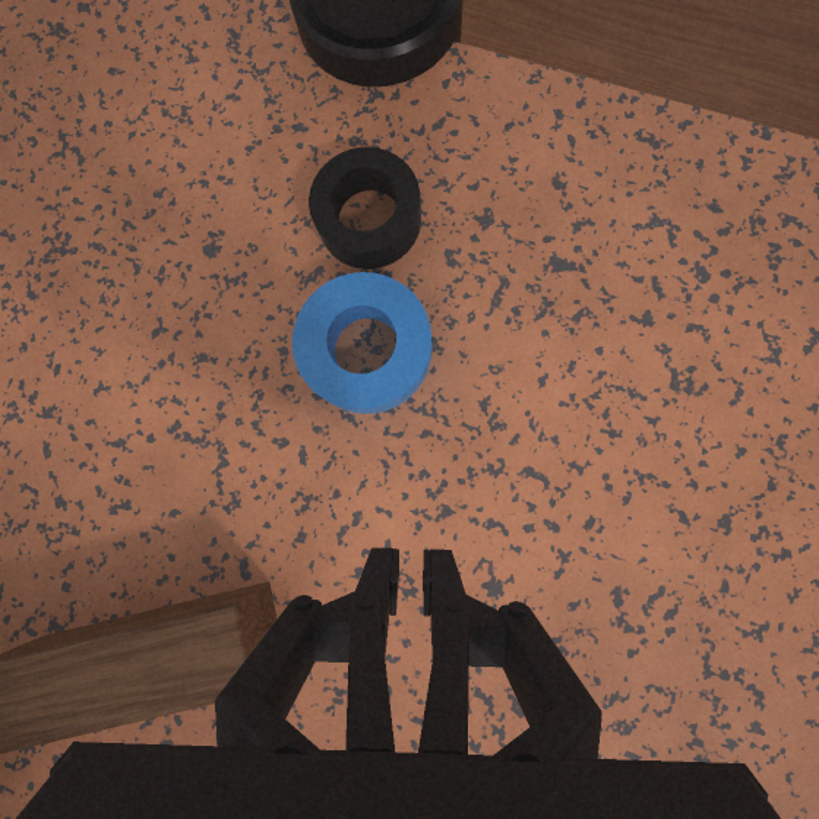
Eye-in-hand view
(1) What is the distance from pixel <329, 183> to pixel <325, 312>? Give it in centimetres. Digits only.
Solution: 6.3
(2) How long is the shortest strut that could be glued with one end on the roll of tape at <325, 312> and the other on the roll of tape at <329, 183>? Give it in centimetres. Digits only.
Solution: 1.0
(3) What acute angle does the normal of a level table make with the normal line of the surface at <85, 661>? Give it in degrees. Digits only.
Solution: 0
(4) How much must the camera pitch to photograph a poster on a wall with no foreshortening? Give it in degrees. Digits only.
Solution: 82
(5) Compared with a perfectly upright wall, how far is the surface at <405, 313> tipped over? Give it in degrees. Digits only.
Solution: 90
